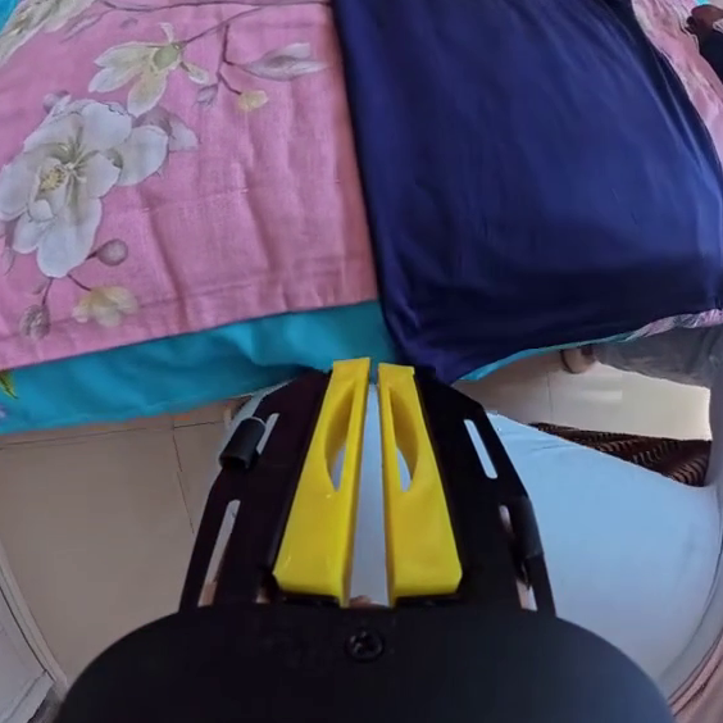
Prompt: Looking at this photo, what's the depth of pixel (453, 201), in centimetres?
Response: That's 22.0 centimetres.

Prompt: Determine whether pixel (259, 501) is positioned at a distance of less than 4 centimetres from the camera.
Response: no

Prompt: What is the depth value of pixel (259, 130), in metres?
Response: Roughly 0.194 metres.

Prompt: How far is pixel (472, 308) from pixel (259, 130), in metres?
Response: About 0.184 metres.

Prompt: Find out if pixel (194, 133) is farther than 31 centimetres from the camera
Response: no

